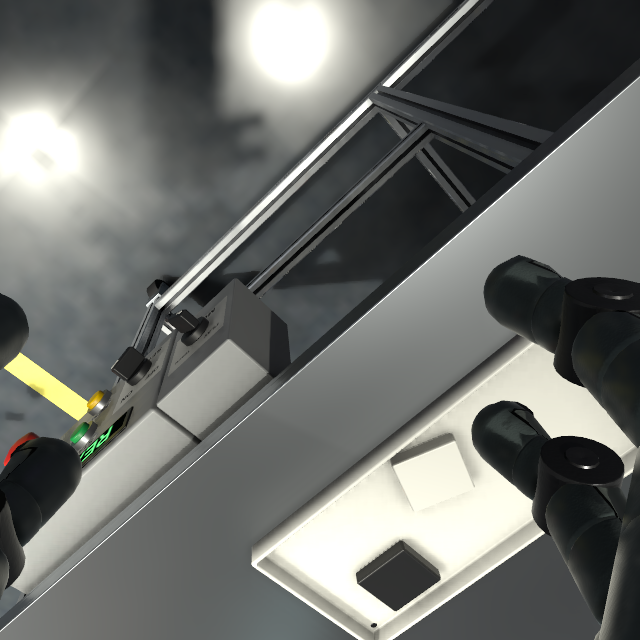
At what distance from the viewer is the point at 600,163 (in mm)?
365

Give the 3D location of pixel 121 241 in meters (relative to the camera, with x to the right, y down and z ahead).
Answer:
(-0.404, -0.160, 1.210)

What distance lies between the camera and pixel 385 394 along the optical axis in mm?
419

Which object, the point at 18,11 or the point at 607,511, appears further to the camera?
the point at 18,11

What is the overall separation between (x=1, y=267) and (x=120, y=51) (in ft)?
1.623

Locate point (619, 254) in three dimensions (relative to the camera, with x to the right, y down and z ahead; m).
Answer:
(0.197, -0.043, 0.391)

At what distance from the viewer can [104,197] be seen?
3.842 ft

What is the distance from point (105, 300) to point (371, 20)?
0.765 metres

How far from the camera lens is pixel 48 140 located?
3.672 ft

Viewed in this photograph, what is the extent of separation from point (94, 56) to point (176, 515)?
0.927m

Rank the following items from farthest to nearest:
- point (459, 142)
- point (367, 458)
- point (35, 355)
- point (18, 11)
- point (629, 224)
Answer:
point (35, 355) → point (18, 11) → point (459, 142) → point (367, 458) → point (629, 224)

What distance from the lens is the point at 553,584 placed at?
20.22 inches

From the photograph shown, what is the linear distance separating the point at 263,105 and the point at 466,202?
1.391 ft

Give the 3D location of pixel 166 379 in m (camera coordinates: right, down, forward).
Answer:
(-0.122, 0.047, 0.474)

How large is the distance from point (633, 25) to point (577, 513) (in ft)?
4.263

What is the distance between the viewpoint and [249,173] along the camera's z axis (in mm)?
1177

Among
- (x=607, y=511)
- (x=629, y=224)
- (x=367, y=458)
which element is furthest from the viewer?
(x=367, y=458)

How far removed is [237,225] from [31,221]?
43.4 cm

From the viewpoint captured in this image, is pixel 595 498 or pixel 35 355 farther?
pixel 35 355

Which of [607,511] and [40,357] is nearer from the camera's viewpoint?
[607,511]

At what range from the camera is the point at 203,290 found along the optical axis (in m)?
1.269

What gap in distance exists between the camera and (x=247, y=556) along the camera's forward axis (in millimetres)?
469

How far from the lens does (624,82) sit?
351 millimetres
